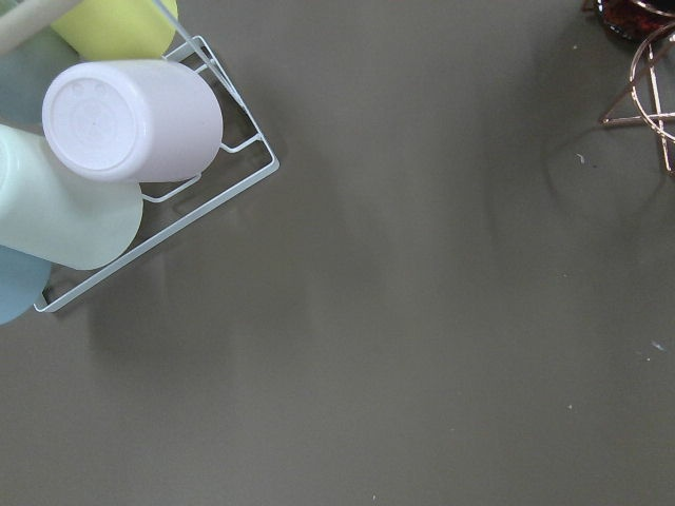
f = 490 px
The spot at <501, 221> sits 36 cm from the camera.
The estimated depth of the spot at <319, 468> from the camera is 36 cm.
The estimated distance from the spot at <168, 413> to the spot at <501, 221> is 29 cm.
